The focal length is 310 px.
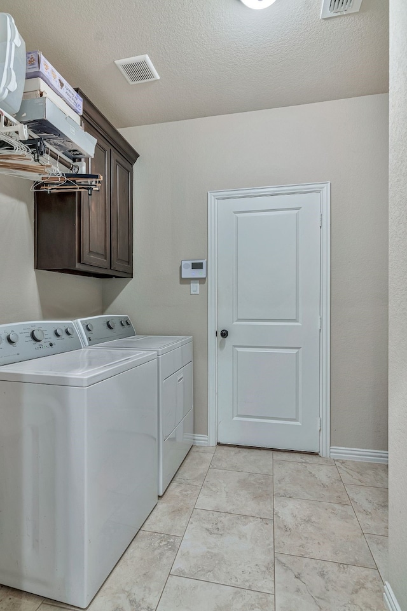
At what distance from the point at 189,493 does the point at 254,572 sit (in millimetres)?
627

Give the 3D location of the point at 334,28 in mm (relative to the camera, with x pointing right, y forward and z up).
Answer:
(721, 1676, 1523)

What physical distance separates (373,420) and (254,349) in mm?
999

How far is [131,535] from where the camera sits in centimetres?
142

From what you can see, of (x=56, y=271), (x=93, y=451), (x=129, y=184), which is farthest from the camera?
(x=129, y=184)

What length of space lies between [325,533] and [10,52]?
8.07ft

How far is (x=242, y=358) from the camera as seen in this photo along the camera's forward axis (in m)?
2.45

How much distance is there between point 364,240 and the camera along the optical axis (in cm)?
224

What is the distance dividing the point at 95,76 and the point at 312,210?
173 centimetres

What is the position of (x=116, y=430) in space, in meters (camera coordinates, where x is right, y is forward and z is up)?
(-0.37, 1.28, -0.52)

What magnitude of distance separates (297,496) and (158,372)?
111cm

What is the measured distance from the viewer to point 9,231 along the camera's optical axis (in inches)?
68.2

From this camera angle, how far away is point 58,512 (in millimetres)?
1105

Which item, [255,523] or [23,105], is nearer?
[23,105]

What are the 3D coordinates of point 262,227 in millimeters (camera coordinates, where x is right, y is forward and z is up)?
(467, 2395, 614)

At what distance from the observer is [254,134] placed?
95.0 inches

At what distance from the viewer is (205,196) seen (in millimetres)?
2500

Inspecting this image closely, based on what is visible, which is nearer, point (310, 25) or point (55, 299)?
point (310, 25)

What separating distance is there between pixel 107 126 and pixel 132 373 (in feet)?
5.65

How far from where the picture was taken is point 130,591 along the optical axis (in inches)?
46.7

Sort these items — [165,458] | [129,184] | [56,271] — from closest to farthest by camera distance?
[165,458]
[56,271]
[129,184]

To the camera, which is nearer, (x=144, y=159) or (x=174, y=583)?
(x=174, y=583)

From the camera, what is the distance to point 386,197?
7.21 ft
